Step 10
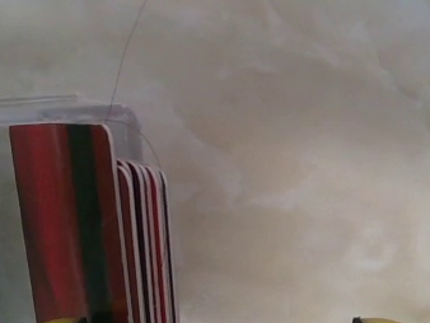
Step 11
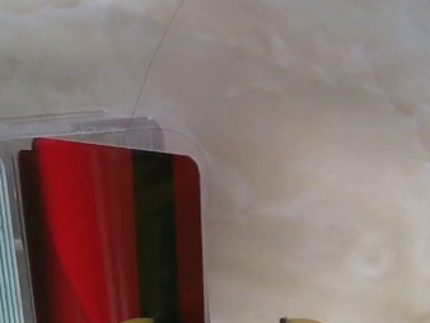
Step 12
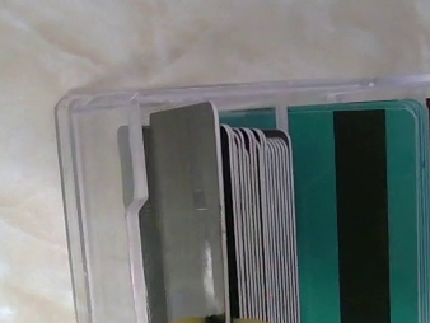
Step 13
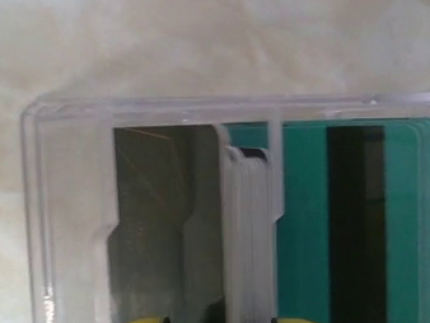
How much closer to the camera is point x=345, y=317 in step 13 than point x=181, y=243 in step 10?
2.2 inches

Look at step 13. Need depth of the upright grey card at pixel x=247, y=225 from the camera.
3.5 inches

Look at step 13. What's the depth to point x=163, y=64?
5.6 inches

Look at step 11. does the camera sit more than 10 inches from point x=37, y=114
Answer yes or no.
no

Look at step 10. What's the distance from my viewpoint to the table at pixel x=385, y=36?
5.8 inches

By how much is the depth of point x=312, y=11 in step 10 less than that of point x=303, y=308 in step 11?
0.9 inches

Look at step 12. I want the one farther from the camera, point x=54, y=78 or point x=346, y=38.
point x=346, y=38

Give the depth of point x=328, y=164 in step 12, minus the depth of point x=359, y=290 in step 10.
-2.0 inches

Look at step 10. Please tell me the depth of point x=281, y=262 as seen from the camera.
6.2 inches

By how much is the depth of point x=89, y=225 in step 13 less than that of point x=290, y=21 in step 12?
1.0 inches

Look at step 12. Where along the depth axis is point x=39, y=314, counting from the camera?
6.1 inches

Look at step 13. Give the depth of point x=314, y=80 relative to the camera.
6.2 inches

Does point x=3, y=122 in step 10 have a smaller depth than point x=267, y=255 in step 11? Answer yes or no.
yes

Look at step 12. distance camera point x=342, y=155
4.2 inches

